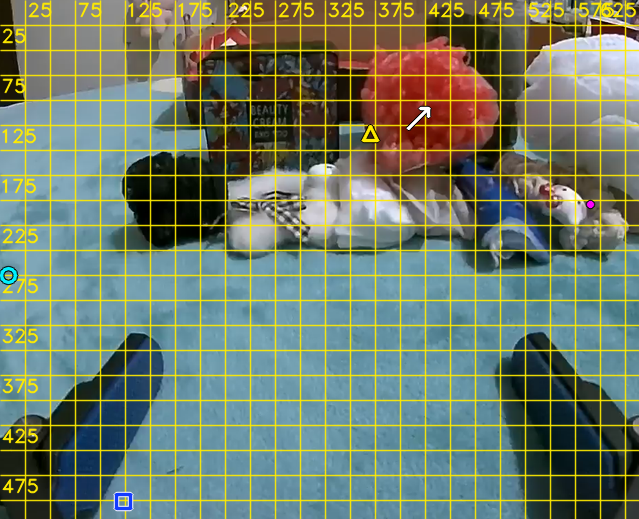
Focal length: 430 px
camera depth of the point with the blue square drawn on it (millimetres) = 77
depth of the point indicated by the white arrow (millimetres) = 139
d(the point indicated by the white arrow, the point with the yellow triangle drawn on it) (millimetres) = 27
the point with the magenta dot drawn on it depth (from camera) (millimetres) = 148
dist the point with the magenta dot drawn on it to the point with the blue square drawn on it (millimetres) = 187
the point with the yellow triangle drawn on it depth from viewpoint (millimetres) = 158
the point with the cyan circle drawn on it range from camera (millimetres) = 144
